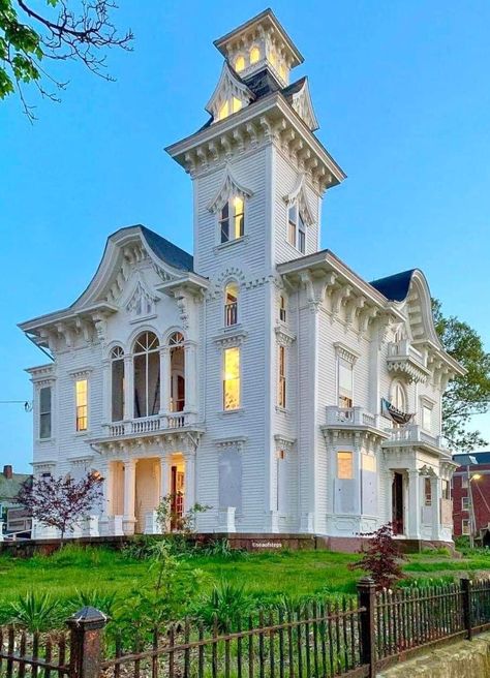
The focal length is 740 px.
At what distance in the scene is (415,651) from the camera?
8305mm

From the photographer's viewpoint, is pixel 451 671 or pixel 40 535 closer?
pixel 451 671

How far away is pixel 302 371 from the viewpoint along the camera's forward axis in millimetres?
26391

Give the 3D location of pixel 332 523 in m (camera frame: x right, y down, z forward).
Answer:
(3.05, 6.44, 25.69)

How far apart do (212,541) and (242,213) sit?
40.2ft

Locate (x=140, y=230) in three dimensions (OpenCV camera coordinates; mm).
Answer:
(-4294, -4421, 30141)

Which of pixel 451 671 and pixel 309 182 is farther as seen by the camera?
pixel 309 182

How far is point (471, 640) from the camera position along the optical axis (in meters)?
9.87

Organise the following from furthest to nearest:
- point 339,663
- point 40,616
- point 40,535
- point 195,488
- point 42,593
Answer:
point 40,535 → point 195,488 → point 42,593 → point 40,616 → point 339,663

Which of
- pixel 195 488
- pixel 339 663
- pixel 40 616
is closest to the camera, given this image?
pixel 339 663

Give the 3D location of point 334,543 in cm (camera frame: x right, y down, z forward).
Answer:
(306, 699, 2522)

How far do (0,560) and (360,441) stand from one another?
12680 millimetres

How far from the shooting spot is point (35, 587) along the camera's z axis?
12266 mm

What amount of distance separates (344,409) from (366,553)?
14.8 meters

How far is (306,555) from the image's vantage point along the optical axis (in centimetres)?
2119

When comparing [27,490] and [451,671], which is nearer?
[451,671]

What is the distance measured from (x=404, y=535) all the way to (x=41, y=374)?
17.7 meters

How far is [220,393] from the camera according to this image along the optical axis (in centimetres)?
2678

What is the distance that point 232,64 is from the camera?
32.7m

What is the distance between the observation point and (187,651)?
507 centimetres

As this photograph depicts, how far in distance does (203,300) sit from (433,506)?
44.5ft

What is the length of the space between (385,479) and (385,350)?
5.56m

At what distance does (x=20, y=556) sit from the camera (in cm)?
2467
